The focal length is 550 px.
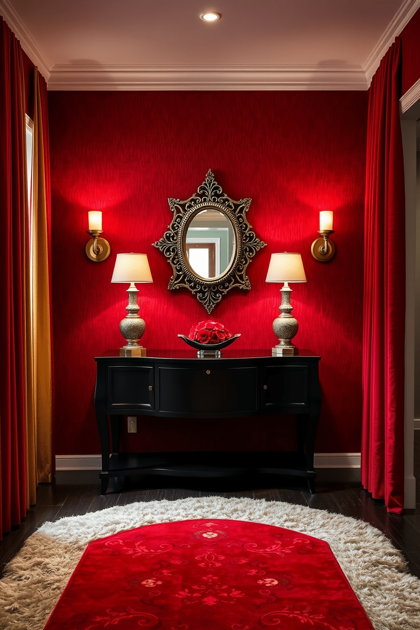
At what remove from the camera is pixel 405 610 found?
217cm

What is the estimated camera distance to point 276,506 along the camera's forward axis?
324 cm

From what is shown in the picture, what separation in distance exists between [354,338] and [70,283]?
2.09 metres

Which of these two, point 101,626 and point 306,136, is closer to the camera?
point 101,626

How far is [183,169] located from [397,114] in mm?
1499

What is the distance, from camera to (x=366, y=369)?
12.0 feet

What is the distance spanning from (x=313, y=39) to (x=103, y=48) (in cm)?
133

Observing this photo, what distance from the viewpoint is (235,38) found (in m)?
3.37

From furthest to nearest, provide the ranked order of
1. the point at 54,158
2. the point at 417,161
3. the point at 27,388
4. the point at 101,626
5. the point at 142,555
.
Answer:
1. the point at 417,161
2. the point at 54,158
3. the point at 27,388
4. the point at 142,555
5. the point at 101,626

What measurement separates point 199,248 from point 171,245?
201mm

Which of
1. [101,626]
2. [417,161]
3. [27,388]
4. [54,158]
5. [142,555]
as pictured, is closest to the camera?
[101,626]

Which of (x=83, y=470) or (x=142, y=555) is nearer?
(x=142, y=555)

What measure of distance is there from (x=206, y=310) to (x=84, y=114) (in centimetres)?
164

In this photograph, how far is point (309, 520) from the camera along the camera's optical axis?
3033mm

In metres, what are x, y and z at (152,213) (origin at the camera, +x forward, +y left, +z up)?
(3.96, 0.42, 0.73)

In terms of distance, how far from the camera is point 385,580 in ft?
7.84

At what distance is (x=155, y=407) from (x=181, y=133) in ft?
6.36

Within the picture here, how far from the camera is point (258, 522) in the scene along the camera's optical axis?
303 cm

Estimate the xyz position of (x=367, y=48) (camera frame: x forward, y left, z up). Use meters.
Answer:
(3.53, -1.01, 1.71)

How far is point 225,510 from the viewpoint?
10.5ft

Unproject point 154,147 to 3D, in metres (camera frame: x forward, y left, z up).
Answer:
(3.93, 0.40, 1.20)

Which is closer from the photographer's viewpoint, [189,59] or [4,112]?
[4,112]

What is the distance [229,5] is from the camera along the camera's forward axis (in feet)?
9.75
